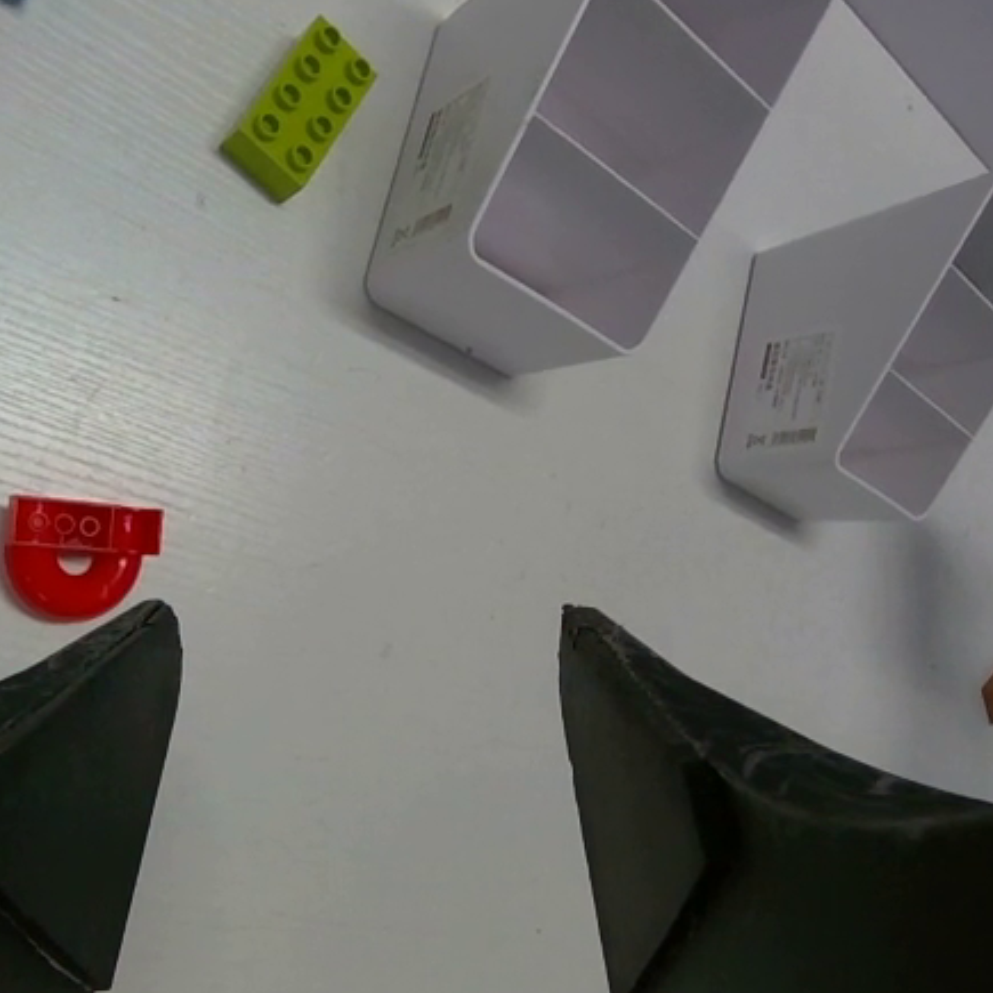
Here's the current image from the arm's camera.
<question>which direction does the white divided plastic bin near (594,103) need to be dragged to reach the small green plastic brick near (320,83), right or left?
A. right
B. left</question>
<answer>B</answer>
<question>Toward which side of the photo does the label have to be moved to sit in line with the gripper?
A. left
B. right</question>
<answer>A</answer>
